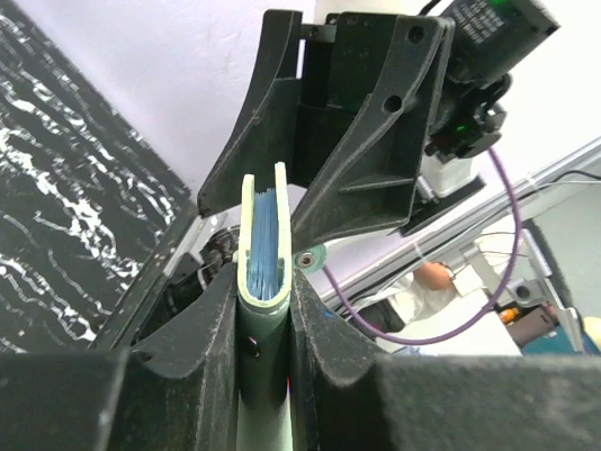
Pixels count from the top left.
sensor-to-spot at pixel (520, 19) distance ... 10 in.
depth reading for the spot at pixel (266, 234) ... 5 in.
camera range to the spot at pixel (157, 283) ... 21 in.
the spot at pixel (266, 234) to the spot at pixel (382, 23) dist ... 6 in.
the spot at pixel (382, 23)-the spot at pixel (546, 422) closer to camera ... The spot at pixel (546, 422).
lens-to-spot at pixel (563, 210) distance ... 134 in.
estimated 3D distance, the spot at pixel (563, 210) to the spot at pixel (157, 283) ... 141 in.
